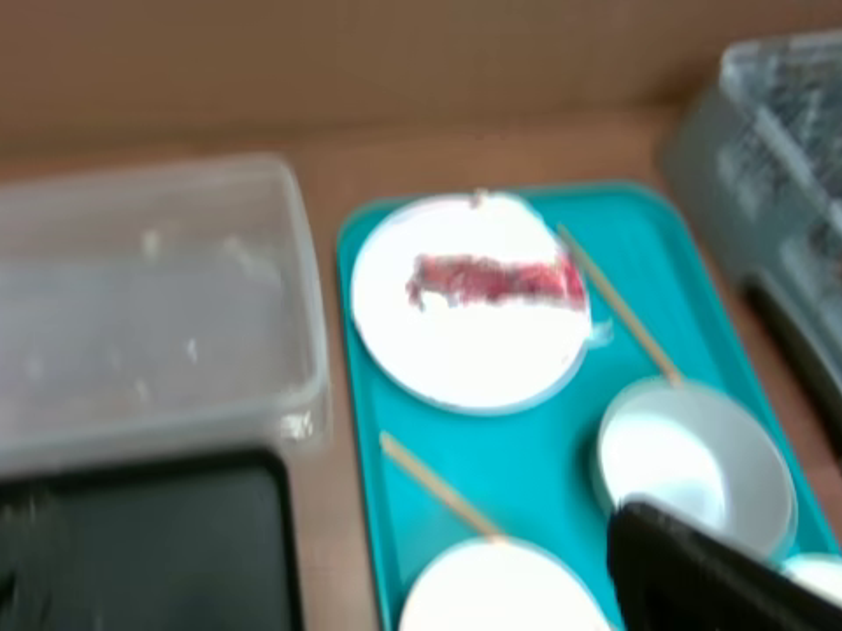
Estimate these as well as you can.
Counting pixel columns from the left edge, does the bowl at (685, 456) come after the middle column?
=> yes
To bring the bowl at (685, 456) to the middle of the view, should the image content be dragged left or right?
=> left
